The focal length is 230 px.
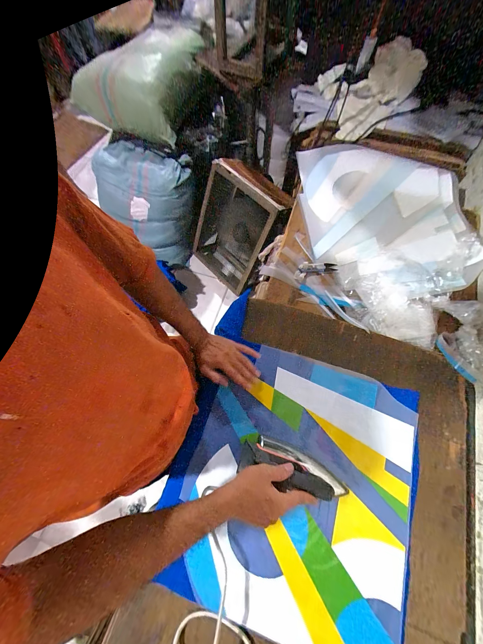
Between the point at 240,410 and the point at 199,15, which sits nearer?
the point at 240,410

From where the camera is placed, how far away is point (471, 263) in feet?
2.366

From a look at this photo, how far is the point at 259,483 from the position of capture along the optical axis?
1.224 ft

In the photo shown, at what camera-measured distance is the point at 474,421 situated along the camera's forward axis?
59.0 centimetres

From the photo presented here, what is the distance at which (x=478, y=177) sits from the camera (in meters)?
0.911

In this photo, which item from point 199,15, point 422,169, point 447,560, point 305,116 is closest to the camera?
point 447,560

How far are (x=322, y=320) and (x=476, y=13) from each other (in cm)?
82.1

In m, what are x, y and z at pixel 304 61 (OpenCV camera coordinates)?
(0.312, -1.281, 1.153)

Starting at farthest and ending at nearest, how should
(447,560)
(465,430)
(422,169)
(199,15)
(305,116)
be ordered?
(199,15), (305,116), (422,169), (465,430), (447,560)

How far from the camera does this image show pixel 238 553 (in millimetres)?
465

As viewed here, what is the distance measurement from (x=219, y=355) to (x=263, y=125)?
5.979 feet

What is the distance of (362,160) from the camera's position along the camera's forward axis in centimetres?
82.9

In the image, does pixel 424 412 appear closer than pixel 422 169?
Yes

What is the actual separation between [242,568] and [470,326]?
79.8 centimetres

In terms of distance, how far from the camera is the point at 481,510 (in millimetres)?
516

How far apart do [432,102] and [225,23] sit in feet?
3.178

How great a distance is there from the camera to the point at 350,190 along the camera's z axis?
85.1cm

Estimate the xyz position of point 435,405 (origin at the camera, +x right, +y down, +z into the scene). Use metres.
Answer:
(0.468, 0.201, 0.567)

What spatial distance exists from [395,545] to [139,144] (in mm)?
1762

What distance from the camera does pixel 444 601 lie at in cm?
44.0

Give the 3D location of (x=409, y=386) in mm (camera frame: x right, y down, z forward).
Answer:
(418, 160, 582)

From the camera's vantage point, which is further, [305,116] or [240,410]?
[305,116]

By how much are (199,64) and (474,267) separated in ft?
4.943
